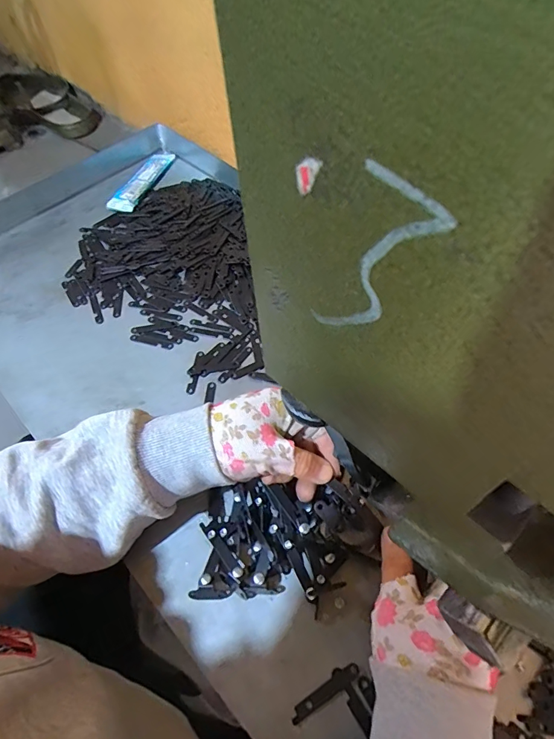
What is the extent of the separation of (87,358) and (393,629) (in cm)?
38.5

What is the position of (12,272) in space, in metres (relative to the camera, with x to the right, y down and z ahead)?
(-0.341, -0.125, 0.540)

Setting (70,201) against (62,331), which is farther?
(70,201)

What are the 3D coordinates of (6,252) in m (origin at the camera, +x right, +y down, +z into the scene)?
(-0.367, -0.158, 0.567)

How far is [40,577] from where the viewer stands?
1.046 ft

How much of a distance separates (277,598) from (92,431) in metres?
0.189

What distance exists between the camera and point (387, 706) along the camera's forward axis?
22.5 centimetres

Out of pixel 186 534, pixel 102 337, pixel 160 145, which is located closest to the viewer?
pixel 186 534

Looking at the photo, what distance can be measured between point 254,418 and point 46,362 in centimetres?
28.3

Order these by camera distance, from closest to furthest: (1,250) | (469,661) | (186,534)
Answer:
(469,661) < (186,534) < (1,250)

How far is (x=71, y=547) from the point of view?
0.309 meters

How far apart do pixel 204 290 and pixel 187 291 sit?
2.1cm

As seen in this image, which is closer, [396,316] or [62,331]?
[396,316]

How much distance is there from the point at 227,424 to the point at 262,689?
7.22 inches

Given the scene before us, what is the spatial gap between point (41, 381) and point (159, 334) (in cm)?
13.2

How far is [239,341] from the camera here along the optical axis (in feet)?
1.490

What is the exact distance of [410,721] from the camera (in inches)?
8.41

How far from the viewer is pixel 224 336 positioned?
1.501ft

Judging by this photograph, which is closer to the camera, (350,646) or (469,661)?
(469,661)

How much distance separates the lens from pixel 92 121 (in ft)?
6.669

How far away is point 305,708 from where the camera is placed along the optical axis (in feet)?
0.924

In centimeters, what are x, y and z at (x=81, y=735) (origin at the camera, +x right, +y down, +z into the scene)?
(-11.0, 20.5, 23.4)

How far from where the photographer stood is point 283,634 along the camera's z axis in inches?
12.02
